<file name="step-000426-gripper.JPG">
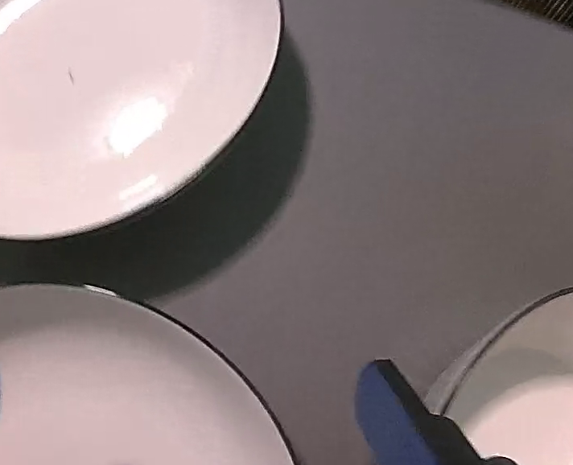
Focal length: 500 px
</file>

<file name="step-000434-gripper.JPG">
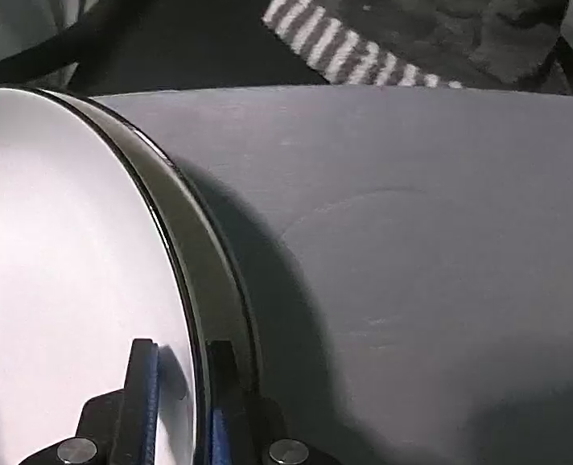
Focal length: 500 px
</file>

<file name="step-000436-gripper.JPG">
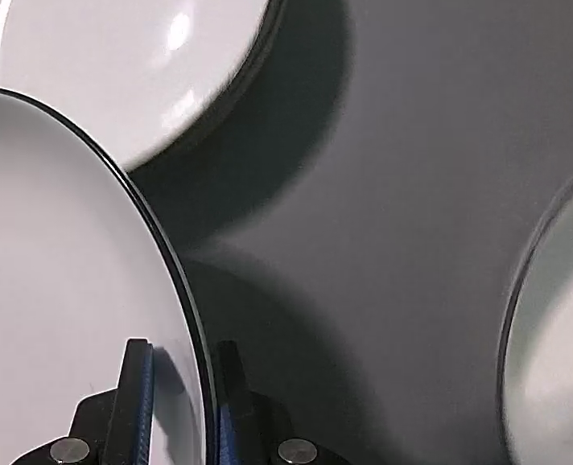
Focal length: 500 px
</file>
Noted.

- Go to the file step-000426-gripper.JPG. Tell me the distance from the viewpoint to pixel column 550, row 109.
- About 19.6 cm.
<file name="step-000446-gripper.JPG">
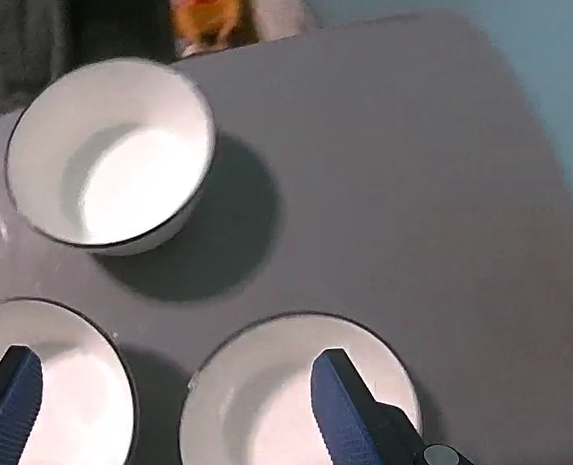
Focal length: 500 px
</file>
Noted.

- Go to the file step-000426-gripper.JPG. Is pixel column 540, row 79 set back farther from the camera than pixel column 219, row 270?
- Yes
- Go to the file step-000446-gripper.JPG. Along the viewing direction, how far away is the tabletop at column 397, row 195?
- I'd say 28.6 cm.
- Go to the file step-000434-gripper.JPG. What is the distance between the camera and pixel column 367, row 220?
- Roughly 13.4 cm.
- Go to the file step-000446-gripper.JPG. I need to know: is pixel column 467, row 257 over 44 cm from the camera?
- No
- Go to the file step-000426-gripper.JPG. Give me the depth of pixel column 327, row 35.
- 19.9 cm from the camera.
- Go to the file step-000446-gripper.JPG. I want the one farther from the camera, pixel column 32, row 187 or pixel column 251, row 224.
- Pixel column 251, row 224.
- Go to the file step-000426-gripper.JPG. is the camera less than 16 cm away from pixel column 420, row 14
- No
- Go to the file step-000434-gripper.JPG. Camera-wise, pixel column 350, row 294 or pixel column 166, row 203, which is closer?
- That would be pixel column 166, row 203.
